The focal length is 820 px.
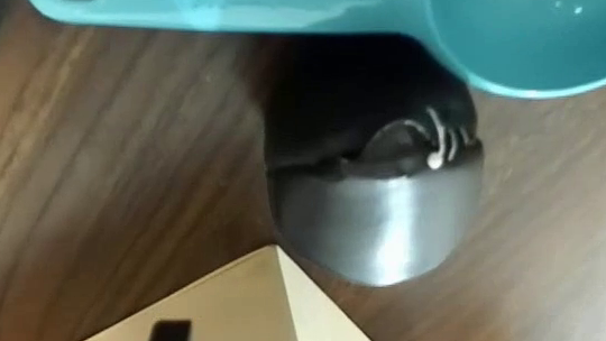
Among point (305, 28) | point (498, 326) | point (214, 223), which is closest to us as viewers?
point (305, 28)

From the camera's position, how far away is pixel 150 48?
0.674ft

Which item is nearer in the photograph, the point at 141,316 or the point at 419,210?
the point at 419,210

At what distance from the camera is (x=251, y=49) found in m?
0.212

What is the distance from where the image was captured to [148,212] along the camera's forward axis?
244 mm

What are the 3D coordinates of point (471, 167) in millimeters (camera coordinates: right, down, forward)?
(39, 0, 192)

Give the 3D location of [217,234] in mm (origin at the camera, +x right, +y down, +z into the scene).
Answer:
(-27, 21, 257)

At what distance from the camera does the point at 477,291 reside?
306mm

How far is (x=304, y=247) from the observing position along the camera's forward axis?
20.5 centimetres

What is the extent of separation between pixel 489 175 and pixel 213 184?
3.43 inches

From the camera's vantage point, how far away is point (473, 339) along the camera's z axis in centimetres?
32.9

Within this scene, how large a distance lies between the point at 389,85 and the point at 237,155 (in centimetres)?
6.8

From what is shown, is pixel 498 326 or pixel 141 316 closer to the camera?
pixel 141 316

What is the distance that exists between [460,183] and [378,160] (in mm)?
23

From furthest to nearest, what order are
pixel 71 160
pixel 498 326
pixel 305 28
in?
pixel 498 326, pixel 71 160, pixel 305 28

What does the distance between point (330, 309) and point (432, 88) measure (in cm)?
12.1

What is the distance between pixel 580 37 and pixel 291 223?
79 mm

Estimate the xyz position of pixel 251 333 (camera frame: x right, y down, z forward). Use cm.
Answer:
(-1.6, 4.9, 24.5)

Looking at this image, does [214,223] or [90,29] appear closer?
[90,29]

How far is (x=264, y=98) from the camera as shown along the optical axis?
22.4cm

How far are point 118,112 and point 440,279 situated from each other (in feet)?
0.448

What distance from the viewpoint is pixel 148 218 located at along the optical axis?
246 millimetres

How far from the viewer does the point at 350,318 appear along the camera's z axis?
0.990 feet
